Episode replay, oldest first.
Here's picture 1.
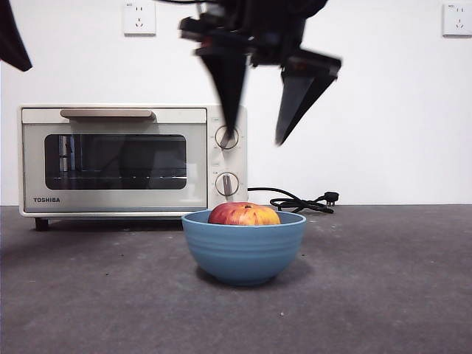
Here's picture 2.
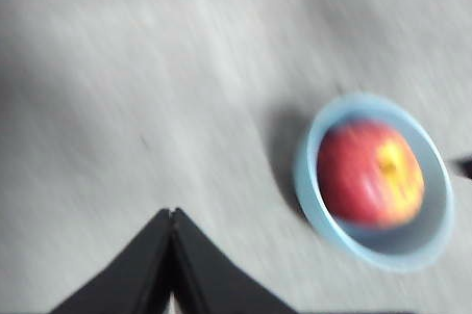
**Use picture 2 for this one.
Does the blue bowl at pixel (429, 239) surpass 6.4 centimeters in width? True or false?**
true

